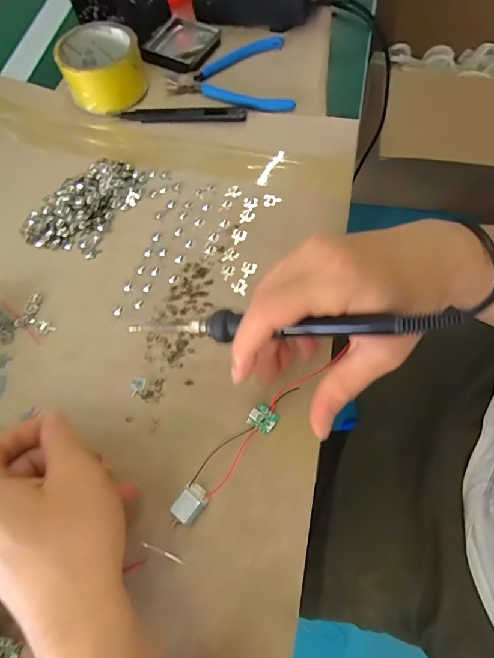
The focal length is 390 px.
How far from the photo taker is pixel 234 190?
0.38 metres

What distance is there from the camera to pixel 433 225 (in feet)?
0.87

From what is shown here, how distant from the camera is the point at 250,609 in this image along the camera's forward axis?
0.832 ft

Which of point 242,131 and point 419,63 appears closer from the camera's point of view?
point 242,131

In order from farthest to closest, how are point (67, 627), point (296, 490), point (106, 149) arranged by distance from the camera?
point (106, 149) > point (296, 490) > point (67, 627)

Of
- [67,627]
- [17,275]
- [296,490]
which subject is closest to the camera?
[67,627]

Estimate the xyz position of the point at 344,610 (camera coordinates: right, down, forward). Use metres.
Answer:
(0.090, 0.261, 0.363)

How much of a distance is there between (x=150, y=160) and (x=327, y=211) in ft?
0.62

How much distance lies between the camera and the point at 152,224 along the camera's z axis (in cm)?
37.4

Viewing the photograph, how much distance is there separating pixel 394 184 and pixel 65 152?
99.9 cm

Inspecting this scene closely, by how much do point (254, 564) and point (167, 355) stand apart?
16.5cm

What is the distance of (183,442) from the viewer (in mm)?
297

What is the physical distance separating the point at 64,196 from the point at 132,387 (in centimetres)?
21.2

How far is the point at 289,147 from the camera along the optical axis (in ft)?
1.30

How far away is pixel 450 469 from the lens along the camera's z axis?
0.40 meters

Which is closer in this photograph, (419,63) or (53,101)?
(53,101)

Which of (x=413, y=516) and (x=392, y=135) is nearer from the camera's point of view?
(x=413, y=516)

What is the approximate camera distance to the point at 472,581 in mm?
360

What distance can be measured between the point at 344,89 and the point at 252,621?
20.46 inches

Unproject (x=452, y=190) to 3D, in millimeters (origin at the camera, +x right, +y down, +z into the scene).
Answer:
(597, -402, 1135)

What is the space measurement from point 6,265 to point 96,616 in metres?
0.31

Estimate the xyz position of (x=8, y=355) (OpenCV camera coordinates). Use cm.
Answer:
(-20.0, 2.2, 32.8)

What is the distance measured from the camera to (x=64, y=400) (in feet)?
1.02
